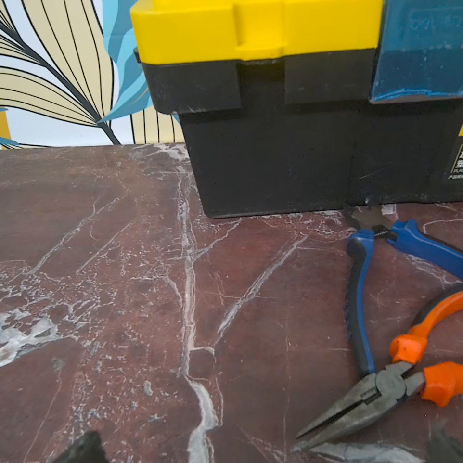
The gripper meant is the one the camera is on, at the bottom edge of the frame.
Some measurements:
Camera view: the toolbox at <359, 126> left or right of the gripper? right
How far does the blue-handled pliers at <434, 256> sit to either side of the jaws? right: 12.7 centimeters
If I wanted my jaws lined up with the orange-handled pliers at <458, 372>, how far would I slide sideways? right: 10.6 centimeters
How much reach is still needed along the approach axis to get level with the toolbox at <359, 126>? 19.3 centimeters
